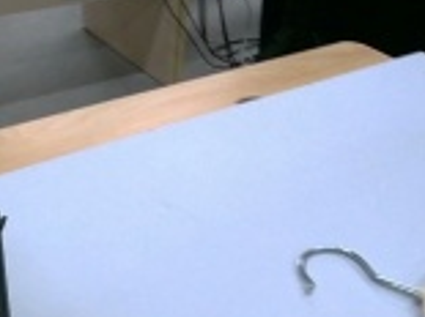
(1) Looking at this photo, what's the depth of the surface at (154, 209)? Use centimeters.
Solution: 43.8 cm.
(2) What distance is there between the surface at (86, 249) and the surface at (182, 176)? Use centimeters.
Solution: 11.3 cm.
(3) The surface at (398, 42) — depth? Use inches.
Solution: 56.2 in.
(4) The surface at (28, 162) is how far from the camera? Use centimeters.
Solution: 50.3 cm.
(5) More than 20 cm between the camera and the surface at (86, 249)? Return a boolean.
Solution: True
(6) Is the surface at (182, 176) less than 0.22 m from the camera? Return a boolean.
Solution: False
